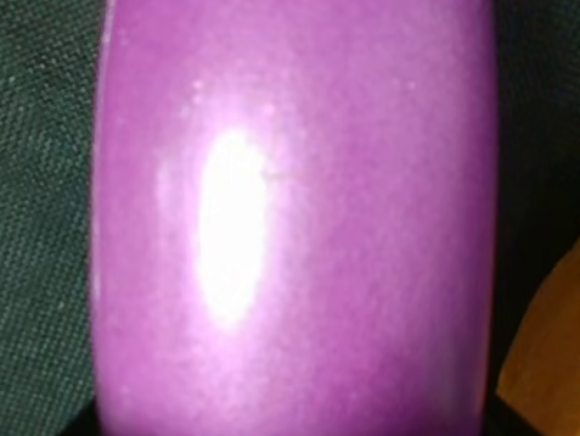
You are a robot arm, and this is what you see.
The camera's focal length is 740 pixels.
Q1. How far is the eggplant at [297, 222] from me, looking through this camera? No need to be exact.
A1. 8 cm.

Q2. If you stretched a string from the point at [574, 295] straight to the point at [386, 146], how long would it be? No need to be exact.
A2. 9 cm.

Q3. So how far away from us is the point at [386, 146] in this picture? No need to be exact.
A3. 8 cm.

